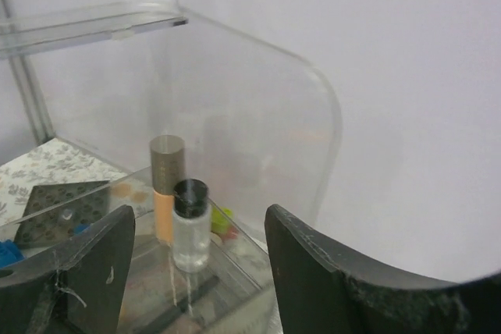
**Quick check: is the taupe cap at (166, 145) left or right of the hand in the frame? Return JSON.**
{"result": "left"}

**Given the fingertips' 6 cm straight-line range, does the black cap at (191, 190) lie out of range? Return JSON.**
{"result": true}

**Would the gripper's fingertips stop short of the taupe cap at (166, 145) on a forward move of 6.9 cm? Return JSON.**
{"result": true}

